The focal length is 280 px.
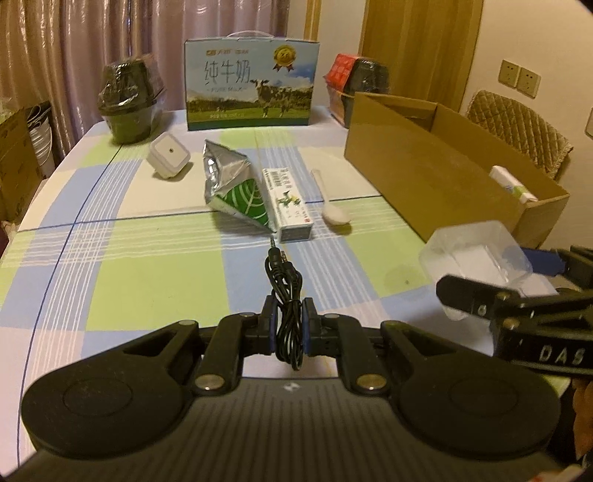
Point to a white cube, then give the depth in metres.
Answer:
(169, 156), 0.378 metres

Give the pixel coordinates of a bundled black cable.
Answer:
(284, 297)

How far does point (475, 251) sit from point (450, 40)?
95.3cm

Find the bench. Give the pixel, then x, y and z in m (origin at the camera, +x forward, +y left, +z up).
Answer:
(148, 267), at (0.268, 0.154, -0.034)

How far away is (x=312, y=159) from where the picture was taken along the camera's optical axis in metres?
0.478

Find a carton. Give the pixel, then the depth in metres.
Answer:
(291, 204), 0.329 metres

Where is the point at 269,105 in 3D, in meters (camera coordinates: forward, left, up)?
(0.546, 0.048, 0.278)

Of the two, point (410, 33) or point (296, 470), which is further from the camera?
point (410, 33)

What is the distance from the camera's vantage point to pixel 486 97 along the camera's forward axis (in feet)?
2.259

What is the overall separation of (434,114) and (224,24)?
1208mm

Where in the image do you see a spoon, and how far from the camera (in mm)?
[335, 215], 346 mm

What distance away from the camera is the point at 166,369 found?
61 millimetres

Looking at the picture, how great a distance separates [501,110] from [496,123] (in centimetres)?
5.1

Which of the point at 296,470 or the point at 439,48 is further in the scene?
the point at 439,48

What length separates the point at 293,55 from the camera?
479 mm

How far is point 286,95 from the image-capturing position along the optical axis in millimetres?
537

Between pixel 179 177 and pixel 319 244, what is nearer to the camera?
pixel 319 244

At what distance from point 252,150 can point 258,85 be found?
155 millimetres

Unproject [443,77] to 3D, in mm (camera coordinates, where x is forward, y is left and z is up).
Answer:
(764, -541, 566)

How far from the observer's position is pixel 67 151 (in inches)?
44.94

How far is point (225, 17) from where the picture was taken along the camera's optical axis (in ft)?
3.468

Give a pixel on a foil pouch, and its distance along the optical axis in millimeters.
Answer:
[234, 185], 309 millimeters

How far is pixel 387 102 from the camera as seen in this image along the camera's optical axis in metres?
0.434
